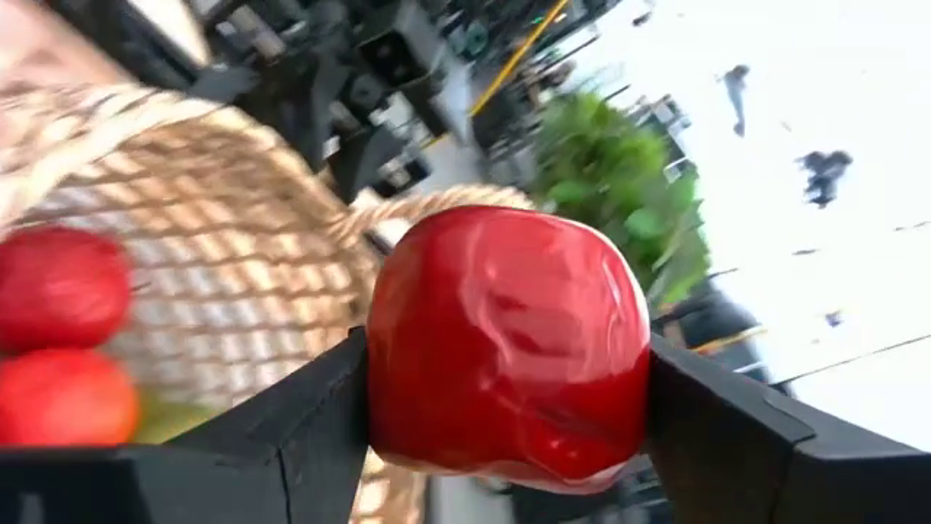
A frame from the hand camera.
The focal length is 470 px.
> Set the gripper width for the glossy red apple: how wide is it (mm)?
55 mm
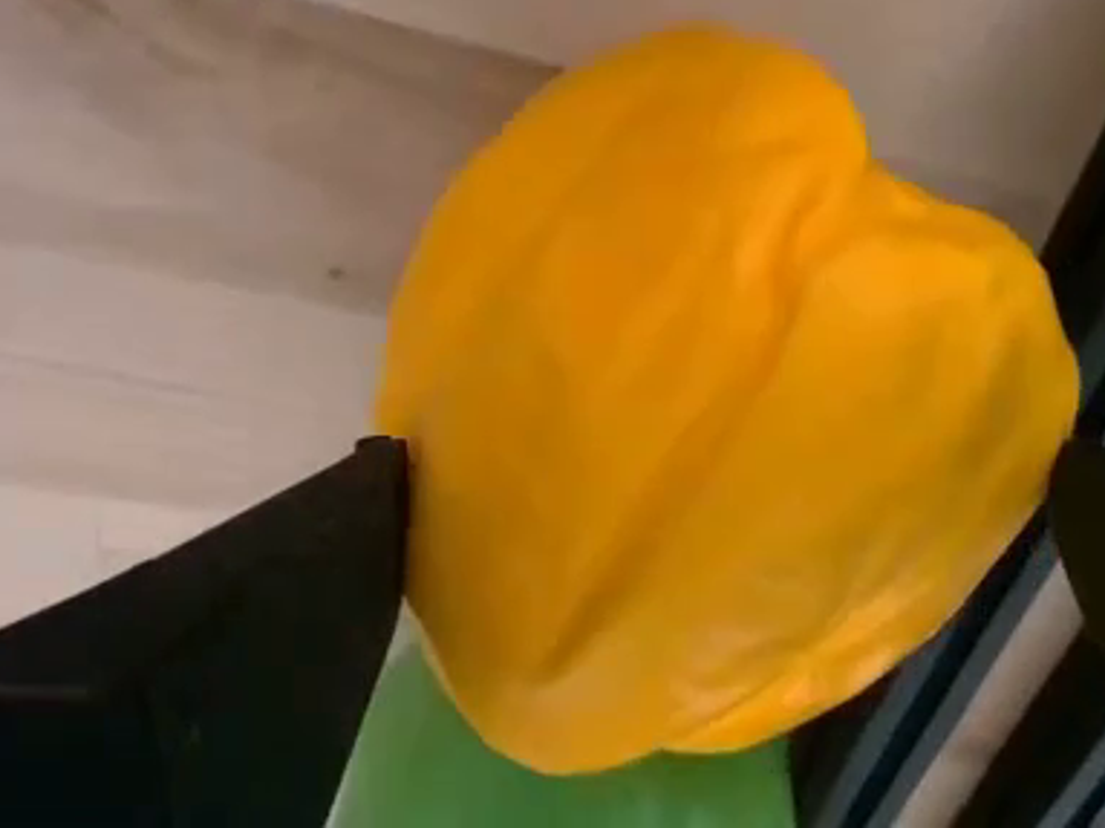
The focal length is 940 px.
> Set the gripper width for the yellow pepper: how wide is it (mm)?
77 mm
